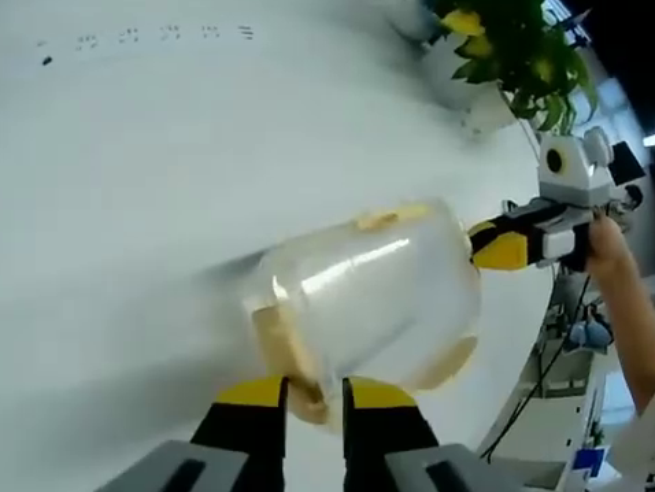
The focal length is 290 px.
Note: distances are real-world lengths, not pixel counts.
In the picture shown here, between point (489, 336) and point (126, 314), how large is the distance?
41.8cm

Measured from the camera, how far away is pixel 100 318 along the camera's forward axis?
126 mm

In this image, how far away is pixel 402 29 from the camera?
1.538 ft

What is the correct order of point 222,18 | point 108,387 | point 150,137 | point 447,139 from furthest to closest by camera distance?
point 447,139, point 222,18, point 150,137, point 108,387

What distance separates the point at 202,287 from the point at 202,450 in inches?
5.00

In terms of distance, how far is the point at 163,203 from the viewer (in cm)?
16.5

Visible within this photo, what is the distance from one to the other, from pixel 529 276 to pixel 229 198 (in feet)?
1.97

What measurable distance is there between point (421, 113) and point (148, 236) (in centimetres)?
39.3

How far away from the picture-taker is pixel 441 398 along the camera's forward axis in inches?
10.53

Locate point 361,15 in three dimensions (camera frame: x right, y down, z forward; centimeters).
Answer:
(6.5, -41.2, 39.6)

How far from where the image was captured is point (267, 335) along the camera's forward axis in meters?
0.12

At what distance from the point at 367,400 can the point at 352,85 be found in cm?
32.8

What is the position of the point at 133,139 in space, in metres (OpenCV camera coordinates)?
(-0.135, -0.075, 0.159)

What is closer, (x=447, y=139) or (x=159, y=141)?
(x=159, y=141)

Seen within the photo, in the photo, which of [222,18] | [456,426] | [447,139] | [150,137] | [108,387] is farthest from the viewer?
[447,139]

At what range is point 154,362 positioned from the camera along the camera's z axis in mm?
138

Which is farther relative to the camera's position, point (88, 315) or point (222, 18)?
point (222, 18)

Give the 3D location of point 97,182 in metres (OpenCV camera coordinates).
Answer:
(-0.147, -0.040, 0.140)

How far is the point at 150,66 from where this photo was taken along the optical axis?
0.17 metres

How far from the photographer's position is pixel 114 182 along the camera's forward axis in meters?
0.15

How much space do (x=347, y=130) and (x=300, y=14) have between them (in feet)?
0.68

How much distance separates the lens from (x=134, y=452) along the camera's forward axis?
11.2cm

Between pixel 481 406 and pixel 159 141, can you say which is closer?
pixel 159 141
